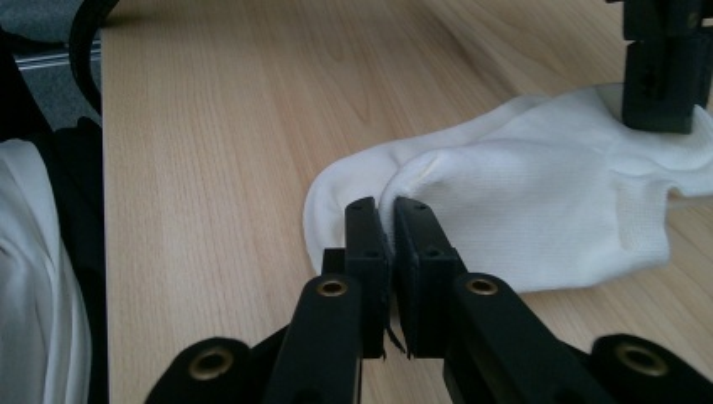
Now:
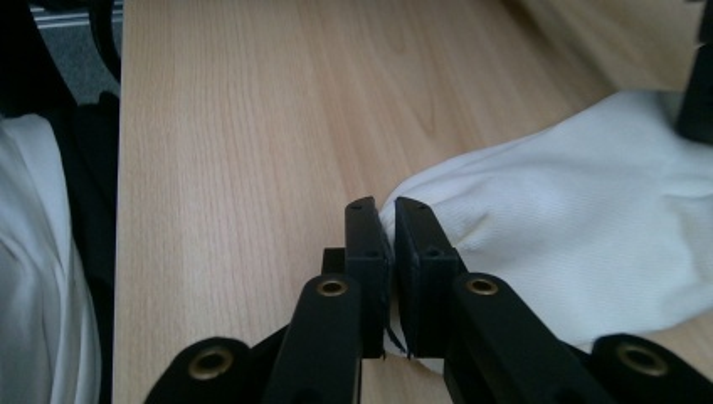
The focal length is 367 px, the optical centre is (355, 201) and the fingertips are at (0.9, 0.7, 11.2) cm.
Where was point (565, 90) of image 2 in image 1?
[478, 82]
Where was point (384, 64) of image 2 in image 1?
[326, 70]
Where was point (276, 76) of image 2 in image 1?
[235, 84]
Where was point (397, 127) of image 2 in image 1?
[338, 118]
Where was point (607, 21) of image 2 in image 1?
[510, 28]
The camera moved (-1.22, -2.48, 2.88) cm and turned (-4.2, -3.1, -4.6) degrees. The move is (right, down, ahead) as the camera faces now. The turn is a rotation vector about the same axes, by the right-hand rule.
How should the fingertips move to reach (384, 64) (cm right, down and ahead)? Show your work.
In image 1: (326, 70)
Lens distortion: small
Without the rotation = (326, 70) rotated by (4.2, 3.1, 4.6) degrees = (357, 38)
Parallax in x = 357 - 384 = -27 px
Pixels from centre = 357 - 355 = 2 px
Depth = (focal length × move right - pixels from centre × move ahead) / parallax = (367 × (-1.22) - 2 × 2.88) / (-27) = (-447.74 - 5.76) / (-27) = -453.5 / (-27) = 16.8 cm
Right of the camera = (x - centre x) × depth / focal length = (384 - 355) × 16.8 / 367 = 1.3 cm
Down from the camera = (y - centre y) × depth / focal length = (64 - 201) × 16.8 / 367 = -6.3 cm
Offset = (right, down, depth) - fingertips = (1.3, -6.3, 16.8) - (0.9, 0.7, 11.2) = (0.4, -7.0, 5.6) cm
Between the fingers? no
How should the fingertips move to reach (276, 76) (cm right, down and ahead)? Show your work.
In image 1: (235, 84)
Lens distortion: small
Without the rotation = (235, 84) rotated by (4.2, 3.1, 4.6) degrees = (265, 47)
Parallax in y = 47 - 76 = -29 px
Pixels from centre = 47 - 201 = -154 px
Depth = (focal length × move down - pixels from centre × move ahead) / parallax = (367 × (-2.48) - (-154) × 2.88) / (-29) = (-910.16 - (-443.52)) / (-29) = -466.64 / (-29) = 16.1 cm
Right of the camera = (x - centre x) × depth / focal length = (276 - 355) × 16.1 / 367 = -3.5 cm
Down from the camera = (y - centre y) × depth / focal length = (76 - 201) × 16.1 / 367 = -5.5 cm
Offset = (right, down, depth) - fingertips = (-3.5, -5.5, 16.1) - (0.9, 0.7, 11.2) = (-4.4, -6.2, 4.9) cm
Between the fingers? no
